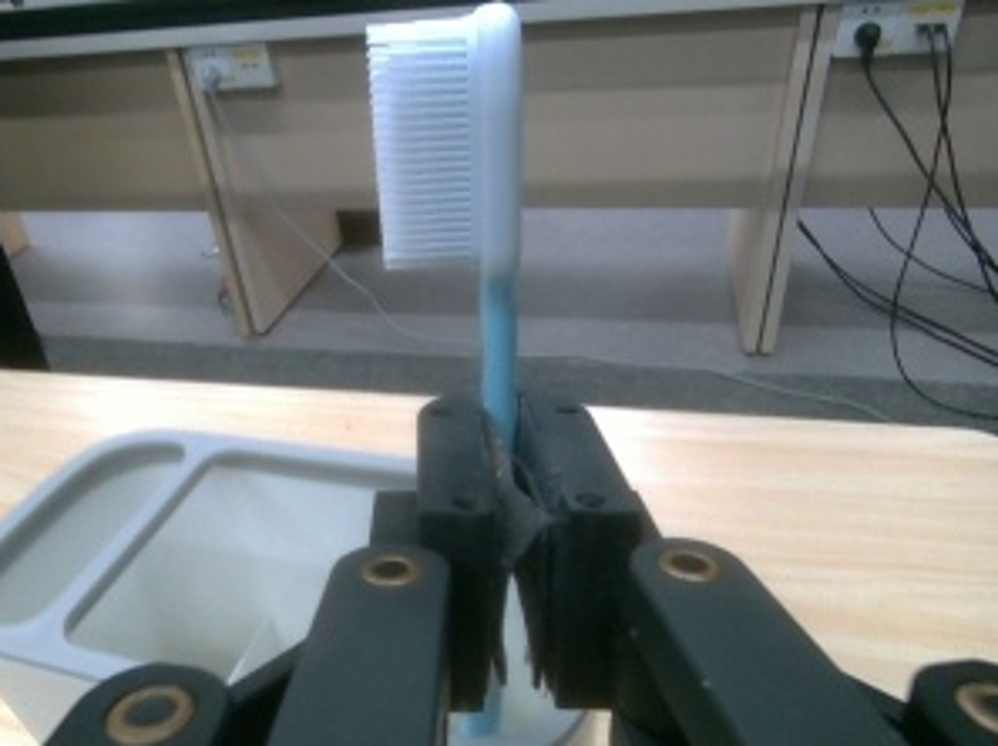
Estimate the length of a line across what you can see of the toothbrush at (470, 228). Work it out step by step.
True size ~ 1.8 cm
Edges: (383, 232), (518, 227)
Apparent size = sqrt((518 - 383)**2 + (232 - 227)**2) = 135 px
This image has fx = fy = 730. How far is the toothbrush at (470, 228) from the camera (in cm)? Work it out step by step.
Depth = focal length * true size / apparent size = 730 * 1.8 / 135 = 9.7 cm
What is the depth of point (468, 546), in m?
0.078
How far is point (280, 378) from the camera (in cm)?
166.4
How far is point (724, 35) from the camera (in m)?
1.220
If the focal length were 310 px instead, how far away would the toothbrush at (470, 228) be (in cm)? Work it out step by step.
Depth = focal length * true size / apparent size = 310 * 1.8 / 135 = 4.1 cm
